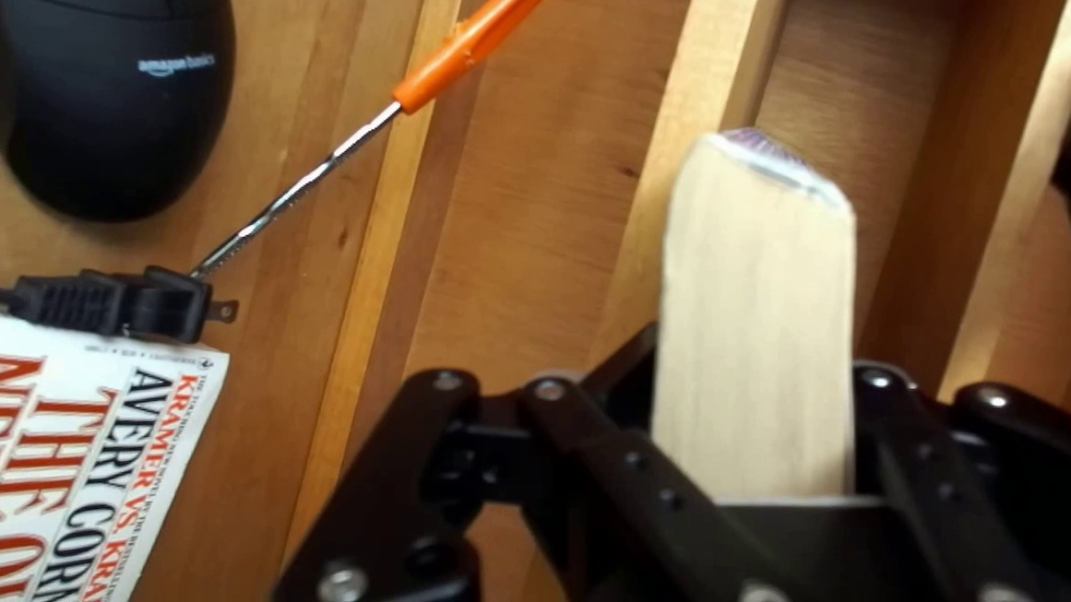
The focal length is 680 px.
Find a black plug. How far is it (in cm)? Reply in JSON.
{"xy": [154, 303], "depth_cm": 18.7}
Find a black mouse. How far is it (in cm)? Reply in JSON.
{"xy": [117, 19], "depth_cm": 15.7}
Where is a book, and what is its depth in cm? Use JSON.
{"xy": [104, 397], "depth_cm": 18.7}
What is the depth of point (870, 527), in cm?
9.0
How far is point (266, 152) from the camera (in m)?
0.25
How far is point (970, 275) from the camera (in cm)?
18.1
